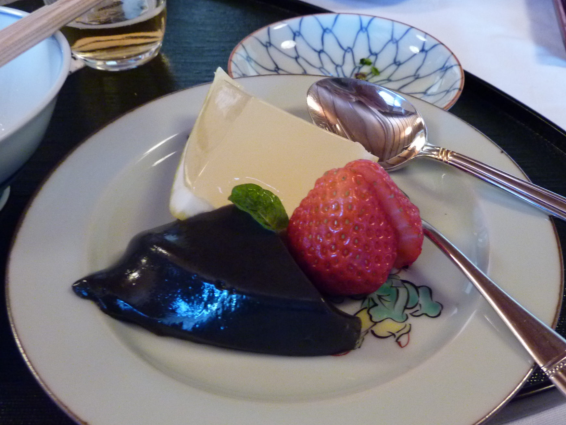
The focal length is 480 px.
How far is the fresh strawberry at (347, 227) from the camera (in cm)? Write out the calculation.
Edge pixels: (303, 270), (402, 191)
Actual size: about 4.2 cm
Size in pixels = sqrt((402 - 303)^2 + (270 - 191)^2) = 127 px
Depth = focal length * actual size / size in pixels = 480 * 4.2 / 127 = 15.9 cm
